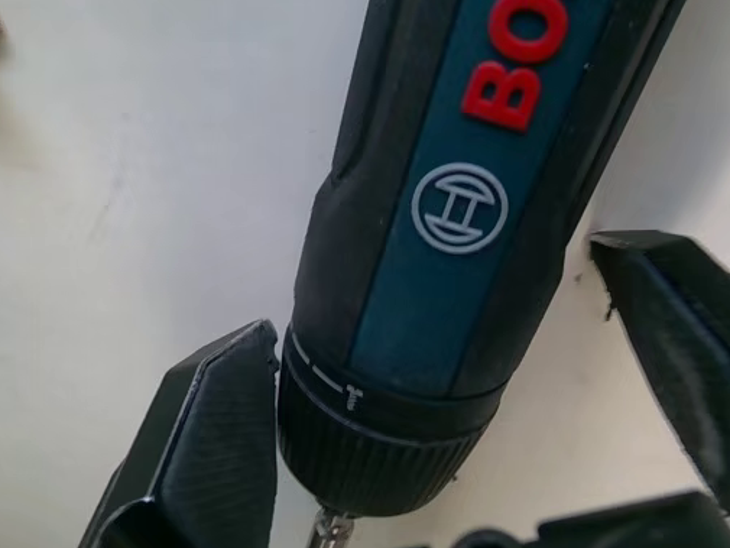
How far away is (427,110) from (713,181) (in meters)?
0.059

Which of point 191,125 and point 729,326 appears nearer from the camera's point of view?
point 729,326

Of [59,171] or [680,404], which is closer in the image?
[680,404]

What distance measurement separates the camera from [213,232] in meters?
0.115

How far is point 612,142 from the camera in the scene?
0.073m

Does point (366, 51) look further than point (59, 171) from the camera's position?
No

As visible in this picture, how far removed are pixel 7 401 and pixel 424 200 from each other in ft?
0.454

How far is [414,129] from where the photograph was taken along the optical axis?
70mm

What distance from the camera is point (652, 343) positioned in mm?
82

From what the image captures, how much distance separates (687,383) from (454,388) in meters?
0.032

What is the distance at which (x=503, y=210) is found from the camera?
73mm

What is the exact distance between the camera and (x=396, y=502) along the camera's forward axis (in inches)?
3.95

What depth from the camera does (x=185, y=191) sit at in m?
0.113

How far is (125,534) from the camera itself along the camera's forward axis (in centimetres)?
6.3

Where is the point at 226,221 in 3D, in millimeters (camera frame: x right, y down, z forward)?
(-27, -10, 114)

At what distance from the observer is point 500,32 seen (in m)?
0.064

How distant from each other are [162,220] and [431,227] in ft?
0.216

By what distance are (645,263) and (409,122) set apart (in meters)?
0.041

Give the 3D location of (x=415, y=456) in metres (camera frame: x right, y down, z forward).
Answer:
(0.008, 0.030, 0.092)

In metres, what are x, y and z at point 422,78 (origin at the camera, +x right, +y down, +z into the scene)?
(0.007, -0.024, 0.068)
